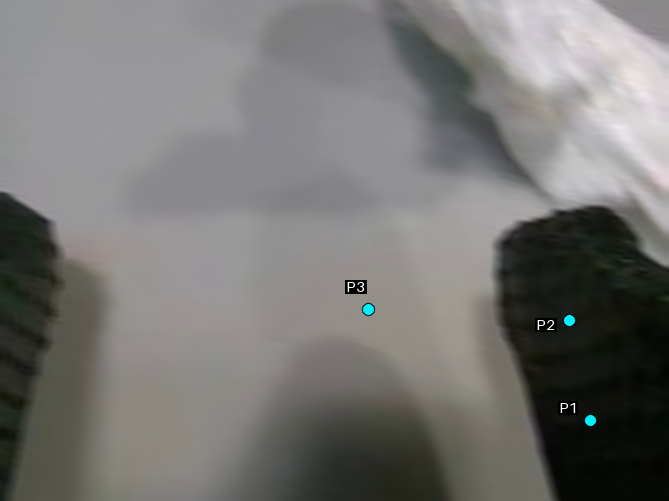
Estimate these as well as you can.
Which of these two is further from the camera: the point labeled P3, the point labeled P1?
The point labeled P3

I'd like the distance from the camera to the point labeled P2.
8.9 centimeters

